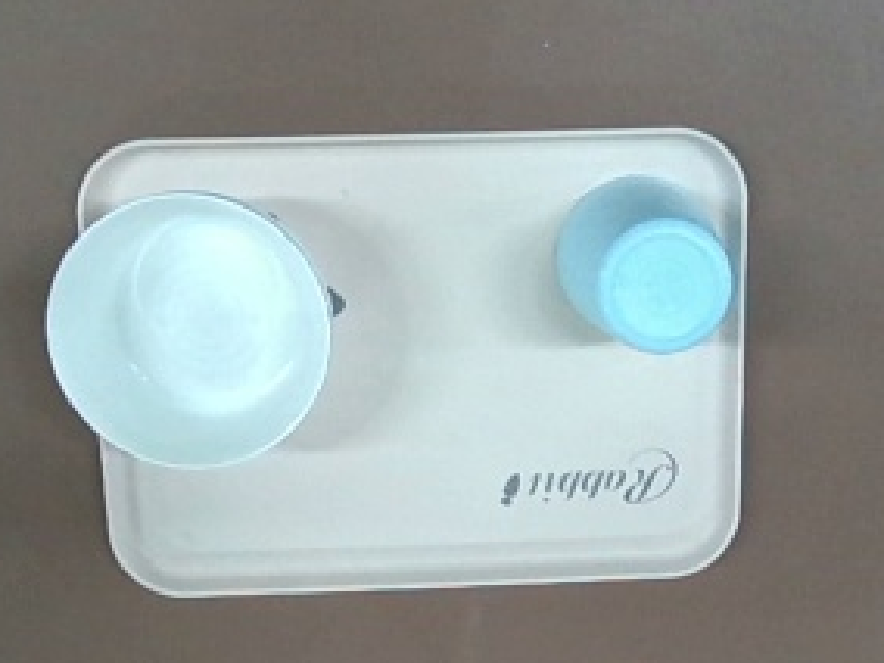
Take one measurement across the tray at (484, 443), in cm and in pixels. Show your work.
Real span ≈ 22.1 cm
Edges: (410, 137), (423, 588)
Span in pixels = √((423 − 410)² + (588 − 137)²) = 451 px
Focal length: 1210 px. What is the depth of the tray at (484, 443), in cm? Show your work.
Distance = focal length × real span / span in pixels = 1210 × 22.1 / 451 = 59.3 cm
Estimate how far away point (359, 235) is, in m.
0.562
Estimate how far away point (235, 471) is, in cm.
58.4
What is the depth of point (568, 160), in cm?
56.0
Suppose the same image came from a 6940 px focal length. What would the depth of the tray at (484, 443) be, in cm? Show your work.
Distance = focal length × real span / span in pixels = 6940 × 22.1 / 451 = 340.1 cm
